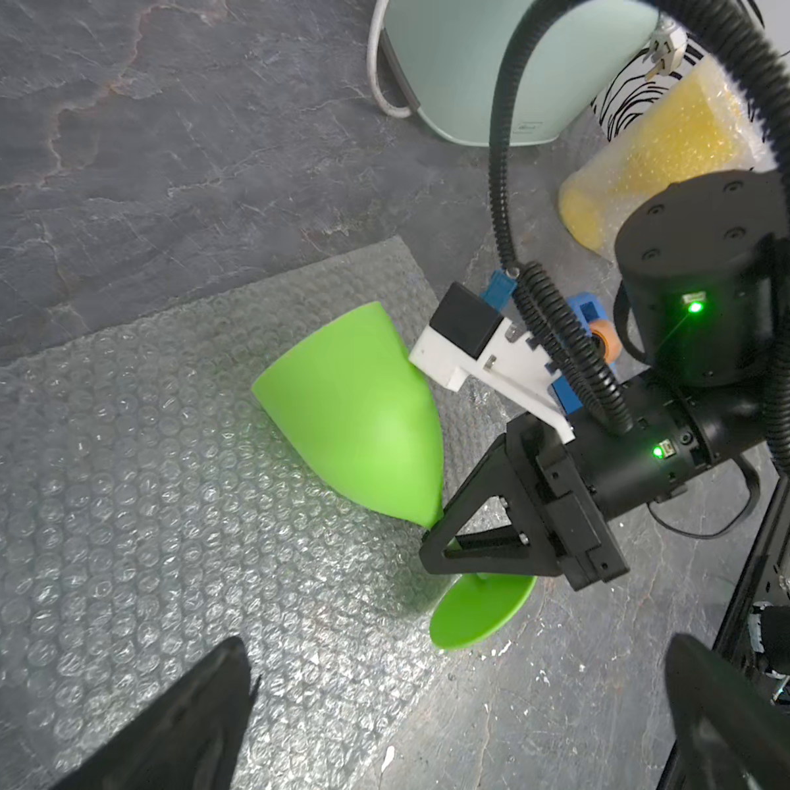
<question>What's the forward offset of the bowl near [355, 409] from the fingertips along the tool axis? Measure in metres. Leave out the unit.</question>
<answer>0.118</answer>
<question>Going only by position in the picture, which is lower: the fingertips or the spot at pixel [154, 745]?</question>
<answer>The spot at pixel [154, 745]</answer>
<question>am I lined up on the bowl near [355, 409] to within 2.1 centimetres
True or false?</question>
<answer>False</answer>
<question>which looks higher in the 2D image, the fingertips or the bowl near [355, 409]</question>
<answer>The bowl near [355, 409]</answer>
